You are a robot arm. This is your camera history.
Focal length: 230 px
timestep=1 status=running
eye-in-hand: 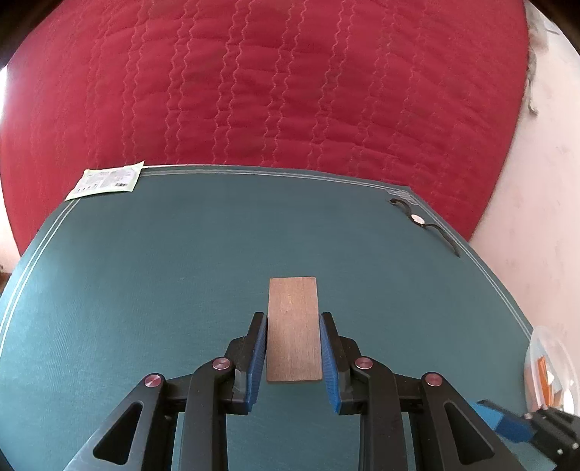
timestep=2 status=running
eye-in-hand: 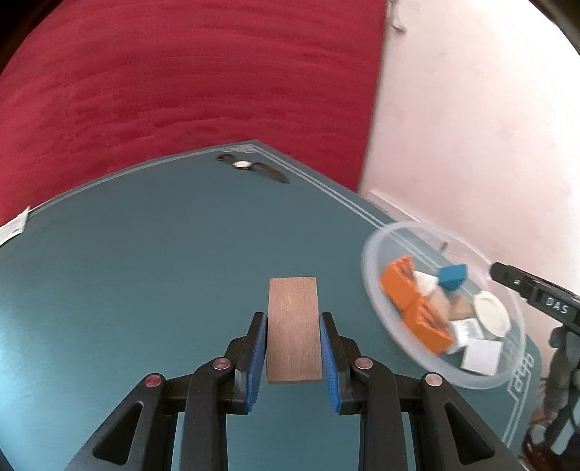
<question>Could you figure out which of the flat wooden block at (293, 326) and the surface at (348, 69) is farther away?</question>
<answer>surface at (348, 69)</answer>
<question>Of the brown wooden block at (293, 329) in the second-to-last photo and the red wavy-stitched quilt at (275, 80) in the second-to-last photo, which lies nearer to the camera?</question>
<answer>brown wooden block</answer>
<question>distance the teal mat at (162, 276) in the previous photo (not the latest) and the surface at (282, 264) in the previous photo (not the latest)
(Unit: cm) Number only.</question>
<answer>12.3</answer>
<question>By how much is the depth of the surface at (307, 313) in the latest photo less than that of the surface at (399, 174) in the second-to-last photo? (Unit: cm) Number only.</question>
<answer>42.9</answer>
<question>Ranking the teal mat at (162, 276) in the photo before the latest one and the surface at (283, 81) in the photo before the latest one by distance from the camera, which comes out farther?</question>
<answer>surface at (283, 81) in the photo before the latest one</answer>
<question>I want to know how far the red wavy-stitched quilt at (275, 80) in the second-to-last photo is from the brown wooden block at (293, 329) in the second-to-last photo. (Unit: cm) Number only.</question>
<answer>43.8</answer>
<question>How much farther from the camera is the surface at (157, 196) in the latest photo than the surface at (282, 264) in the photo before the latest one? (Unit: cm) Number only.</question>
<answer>8.9</answer>
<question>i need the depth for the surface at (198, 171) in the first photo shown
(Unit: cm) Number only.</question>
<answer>39.3</answer>
